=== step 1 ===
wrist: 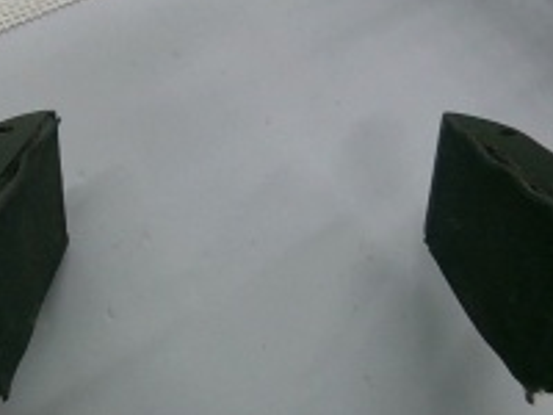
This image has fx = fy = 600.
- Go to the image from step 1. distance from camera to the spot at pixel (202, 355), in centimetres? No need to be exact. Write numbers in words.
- Ten centimetres.
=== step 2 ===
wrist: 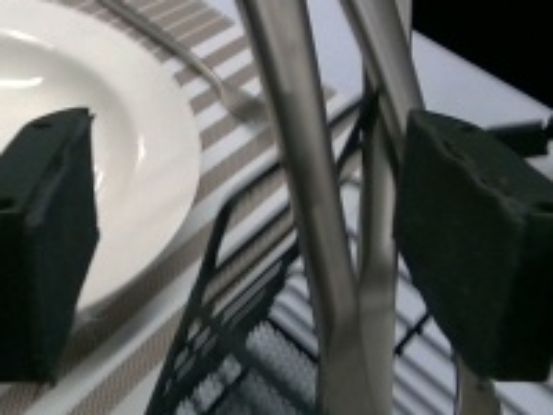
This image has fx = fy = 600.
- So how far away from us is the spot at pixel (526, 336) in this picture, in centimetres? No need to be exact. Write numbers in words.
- Eight centimetres.
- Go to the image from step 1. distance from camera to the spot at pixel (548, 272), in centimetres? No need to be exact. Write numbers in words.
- Eight centimetres.
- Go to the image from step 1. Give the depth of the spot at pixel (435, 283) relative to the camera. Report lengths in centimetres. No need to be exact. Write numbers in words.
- Twelve centimetres.
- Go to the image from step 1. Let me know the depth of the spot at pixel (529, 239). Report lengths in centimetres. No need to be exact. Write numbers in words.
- Eight centimetres.
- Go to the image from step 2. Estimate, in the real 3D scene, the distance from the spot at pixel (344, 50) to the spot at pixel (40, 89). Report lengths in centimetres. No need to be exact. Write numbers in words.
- Twenty-three centimetres.
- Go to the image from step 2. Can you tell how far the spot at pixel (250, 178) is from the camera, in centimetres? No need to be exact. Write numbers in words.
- Thirty-three centimetres.
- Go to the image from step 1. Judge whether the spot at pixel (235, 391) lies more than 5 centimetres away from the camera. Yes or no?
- Yes.
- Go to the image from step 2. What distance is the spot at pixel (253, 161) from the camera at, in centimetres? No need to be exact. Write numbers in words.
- Thirty-four centimetres.
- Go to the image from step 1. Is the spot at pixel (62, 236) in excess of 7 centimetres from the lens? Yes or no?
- Yes.
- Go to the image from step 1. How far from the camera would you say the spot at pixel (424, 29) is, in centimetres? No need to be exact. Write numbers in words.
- Fifteen centimetres.
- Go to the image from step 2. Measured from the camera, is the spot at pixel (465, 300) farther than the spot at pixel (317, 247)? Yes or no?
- No.
